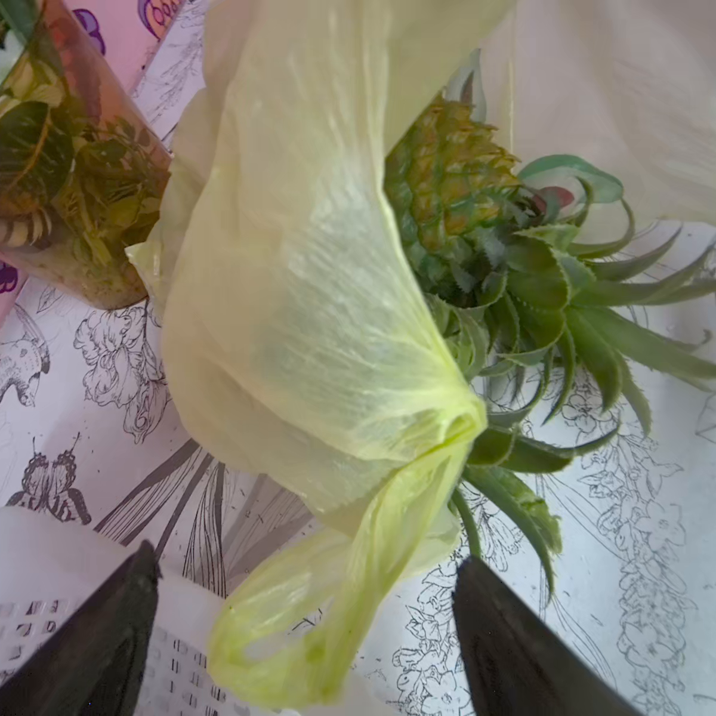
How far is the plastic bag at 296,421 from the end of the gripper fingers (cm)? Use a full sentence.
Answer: Measured from the fingertips, the plastic bag at 296,421 is 3.5cm away.
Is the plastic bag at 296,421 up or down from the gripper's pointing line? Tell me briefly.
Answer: You'd move up.
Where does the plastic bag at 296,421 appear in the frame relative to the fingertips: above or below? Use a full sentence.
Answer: The plastic bag at 296,421 appears above the fingertips in the frame.
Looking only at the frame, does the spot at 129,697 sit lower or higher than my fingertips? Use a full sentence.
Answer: The spot at 129,697 is lower in the frame.
